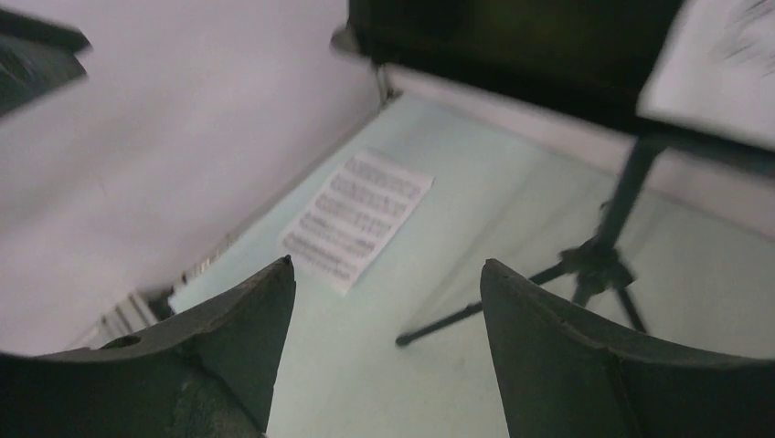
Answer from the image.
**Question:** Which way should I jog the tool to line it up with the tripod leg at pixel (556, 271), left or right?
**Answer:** In the photo, the tripod leg at pixel (556, 271) is found to the right of the gripper.

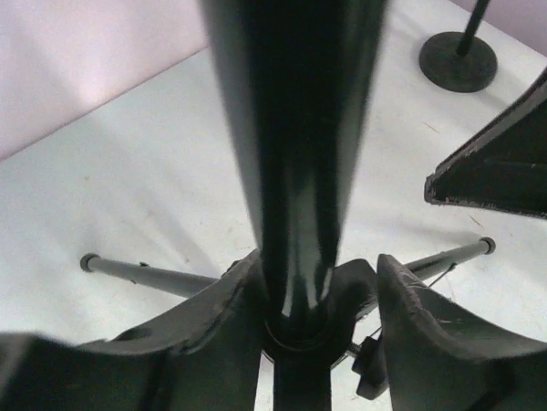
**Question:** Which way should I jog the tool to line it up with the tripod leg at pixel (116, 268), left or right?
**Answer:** In the photo, the tripod leg at pixel (116, 268) is found to the left of the gripper.

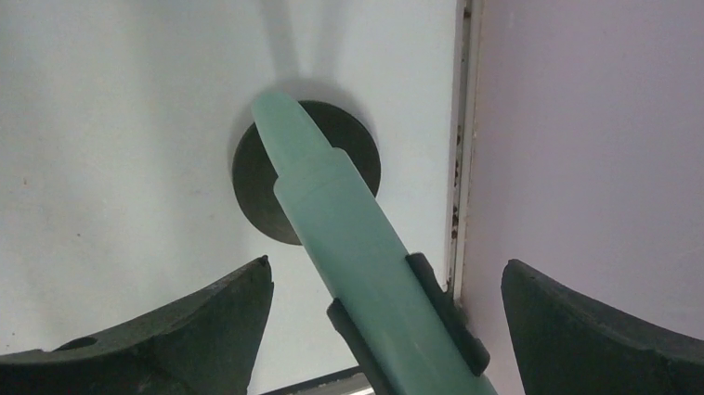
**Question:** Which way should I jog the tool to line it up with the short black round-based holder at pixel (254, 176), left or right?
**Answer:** In the photo, the short black round-based holder at pixel (254, 176) is found to the left of the gripper.

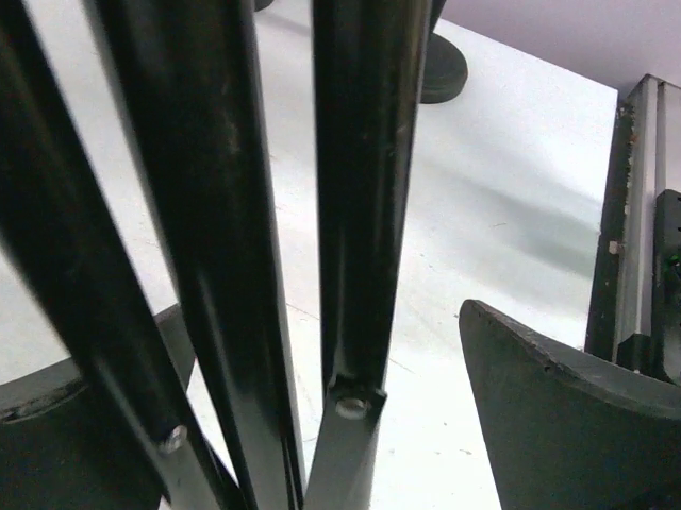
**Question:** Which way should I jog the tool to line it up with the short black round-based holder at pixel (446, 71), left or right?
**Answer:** In the photo, the short black round-based holder at pixel (446, 71) is found to the right of the gripper.

